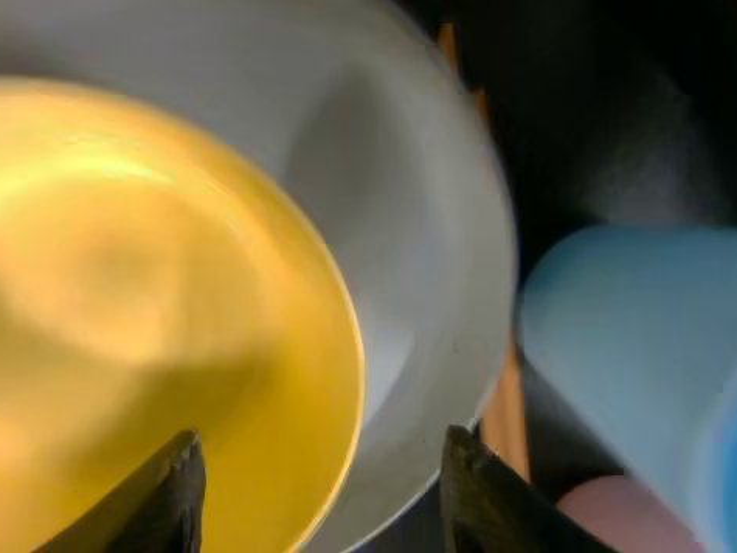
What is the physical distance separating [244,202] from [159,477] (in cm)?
7.3

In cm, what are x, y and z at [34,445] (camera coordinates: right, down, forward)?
(-9.4, 4.7, 13.3)

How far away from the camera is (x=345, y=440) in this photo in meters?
0.113

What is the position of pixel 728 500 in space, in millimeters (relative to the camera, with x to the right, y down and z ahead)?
(73, 46, 108)

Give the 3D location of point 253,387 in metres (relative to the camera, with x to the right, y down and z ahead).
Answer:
(-0.034, 0.033, 0.146)

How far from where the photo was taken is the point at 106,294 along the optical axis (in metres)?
0.131

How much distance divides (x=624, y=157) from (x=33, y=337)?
0.188 metres

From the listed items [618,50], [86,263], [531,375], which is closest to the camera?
[86,263]

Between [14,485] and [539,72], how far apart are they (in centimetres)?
19.0

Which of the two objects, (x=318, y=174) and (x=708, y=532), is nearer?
(x=708, y=532)

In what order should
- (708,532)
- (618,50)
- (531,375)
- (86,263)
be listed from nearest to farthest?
1. (708,532)
2. (86,263)
3. (618,50)
4. (531,375)

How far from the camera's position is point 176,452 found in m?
0.079

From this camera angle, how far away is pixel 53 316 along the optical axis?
5.09 inches

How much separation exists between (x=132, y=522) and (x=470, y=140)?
0.386ft

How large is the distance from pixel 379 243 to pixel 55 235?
0.295ft

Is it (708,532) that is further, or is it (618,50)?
(618,50)

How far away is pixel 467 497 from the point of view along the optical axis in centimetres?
7.9

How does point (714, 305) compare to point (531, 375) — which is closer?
point (714, 305)

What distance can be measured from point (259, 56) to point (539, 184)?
0.309 ft

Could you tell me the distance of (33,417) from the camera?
133mm

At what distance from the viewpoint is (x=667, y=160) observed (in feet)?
0.581

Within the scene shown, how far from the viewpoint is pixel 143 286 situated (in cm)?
13.3

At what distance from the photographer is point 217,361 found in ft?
0.469
